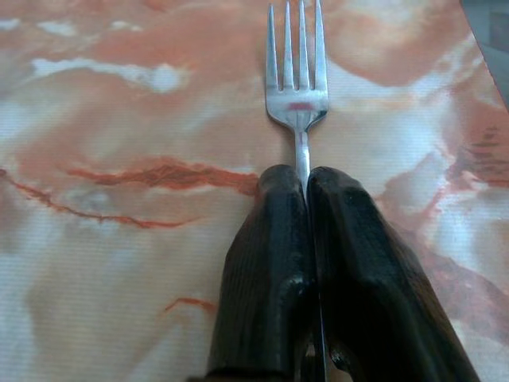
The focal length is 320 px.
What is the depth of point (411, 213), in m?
0.101
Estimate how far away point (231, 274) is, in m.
0.067
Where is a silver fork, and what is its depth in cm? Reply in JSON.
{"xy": [296, 107], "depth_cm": 13.2}
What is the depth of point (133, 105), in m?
0.132
